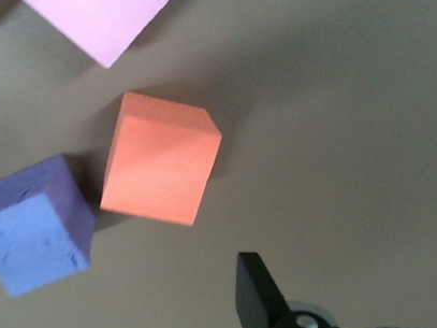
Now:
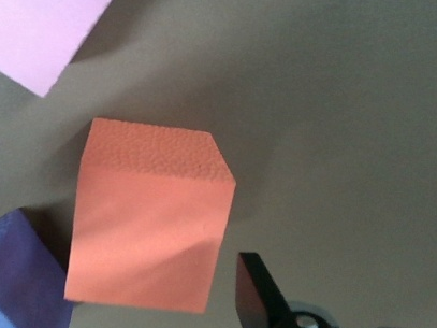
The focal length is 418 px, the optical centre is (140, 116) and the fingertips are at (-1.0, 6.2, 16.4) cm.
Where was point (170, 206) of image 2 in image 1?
[178, 149]
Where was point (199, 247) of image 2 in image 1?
[193, 179]
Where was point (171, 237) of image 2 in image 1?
[176, 170]
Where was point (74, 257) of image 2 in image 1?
[112, 178]
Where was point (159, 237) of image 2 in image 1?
[169, 169]
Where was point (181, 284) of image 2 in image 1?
[180, 204]
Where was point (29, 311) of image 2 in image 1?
[70, 219]
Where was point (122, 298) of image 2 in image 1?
[140, 210]
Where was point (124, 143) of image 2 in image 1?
[148, 108]
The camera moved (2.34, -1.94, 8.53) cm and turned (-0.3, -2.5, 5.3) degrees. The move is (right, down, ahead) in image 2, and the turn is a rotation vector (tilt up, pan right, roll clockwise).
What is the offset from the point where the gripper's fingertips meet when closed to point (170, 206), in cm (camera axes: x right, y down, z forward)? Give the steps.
In image 1: (178, 149)
Lens distortion: small
Without the rotation = (178, 149) rotated by (0.3, 2.5, -5.3) degrees = (199, 142)
Shift in y = 142 - 206 = -64 px
Pixels from centre = 142 - 116 = 26 px
Depth = (focal length * move down - pixels from centre * move ahead) / shift = (418 * (-1.94) - 26 * 8.53) / (-64) = (-810.92 - 221.78) / (-64) = -1032.7 / (-64) = 16.1 cm
Right of the camera = (x - centre x) * depth / focal length = (170 - 140) * 16.1 / 418 = 1.2 cm
Down from the camera = (y - centre y) * depth / focal length = (206 - 116) * 16.1 / 418 = 3.5 cm
From the fingertips = (right, down, depth) - fingertips = (1.2, 3.5, 16.1) - (-1.0, 6.2, 16.4) = (2.2, -2.7, -0.3) cm
Between the fingers? no
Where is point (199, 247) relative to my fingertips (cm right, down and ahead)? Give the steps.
In image 1: (193, 179)
Lens distortion: small
Without the rotation = (193, 179) rotated by (0.3, 2.5, -5.3) degrees = (217, 171)
Shift in y = 171 - 247 = -76 px
Pixels from centre = 171 - 116 = 55 px
Depth = (focal length * move down - pixels from centre * move ahead) / shift = (418 * (-1.94) - 55 * 8.53) / (-76) = (-810.92 - 469.15) / (-76) = -1280.07 / (-76) = 16.8 cm
Right of the camera = (x - centre x) * depth / focal length = (199 - 140) * 16.8 / 418 = 2.4 cm
Down from the camera = (y - centre y) * depth / focal length = (247 - 116) * 16.8 / 418 = 5.3 cm
From the fingertips = (right, down, depth) - fingertips = (2.4, 5.3, 16.8) - (-1.0, 6.2, 16.4) = (3.4, -0.9, 0.4) cm
Between the fingers? maybe
